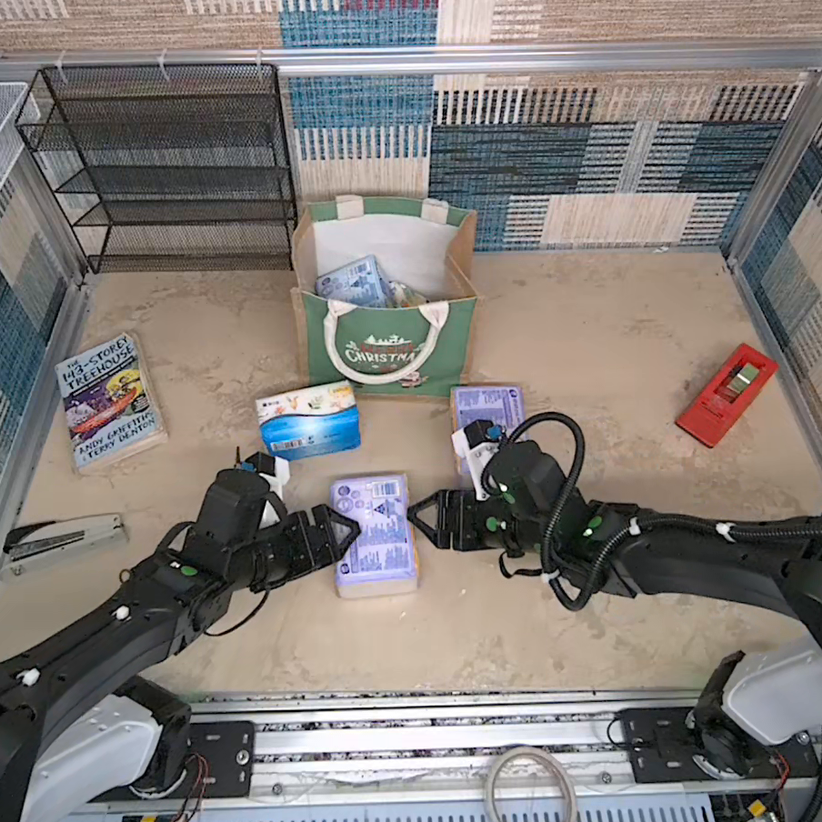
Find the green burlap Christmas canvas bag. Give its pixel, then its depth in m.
(385, 294), 1.002 m
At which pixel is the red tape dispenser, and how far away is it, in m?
(737, 382), 0.979 m
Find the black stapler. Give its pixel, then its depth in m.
(72, 542), 0.883 m
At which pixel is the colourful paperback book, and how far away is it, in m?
(112, 412), 1.007 m
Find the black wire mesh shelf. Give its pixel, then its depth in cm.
(149, 162), 111.7 cm
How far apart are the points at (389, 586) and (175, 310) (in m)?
0.603
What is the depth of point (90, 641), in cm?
52.2
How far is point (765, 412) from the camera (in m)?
1.034
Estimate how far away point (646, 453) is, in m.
0.980
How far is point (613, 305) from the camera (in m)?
1.161
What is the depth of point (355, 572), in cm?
82.3
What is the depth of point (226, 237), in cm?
123.6
